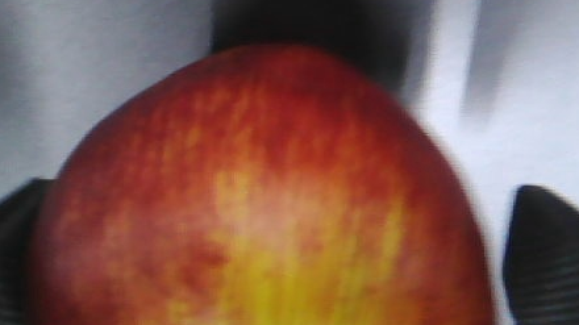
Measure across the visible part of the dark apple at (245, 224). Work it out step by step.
True size ~ 6.5 cm
Endpoints: (37, 224), (475, 224)
Size in pixels = 475 - 37 = 438 px
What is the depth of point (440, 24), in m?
0.14
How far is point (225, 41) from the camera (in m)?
0.14
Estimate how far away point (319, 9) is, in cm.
14.0
